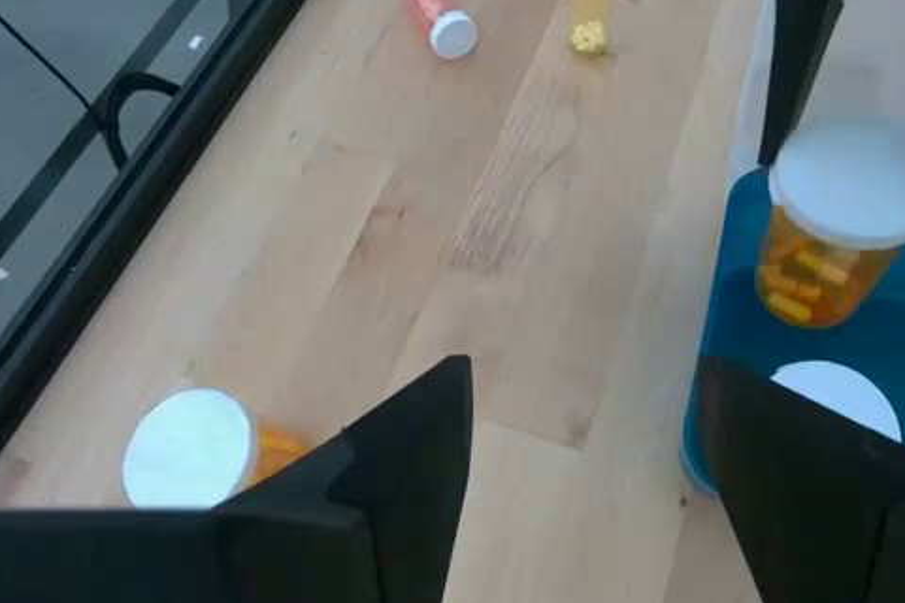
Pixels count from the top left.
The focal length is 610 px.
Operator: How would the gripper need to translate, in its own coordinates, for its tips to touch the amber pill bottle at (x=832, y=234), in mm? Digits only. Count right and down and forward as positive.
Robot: [70, -11, 62]
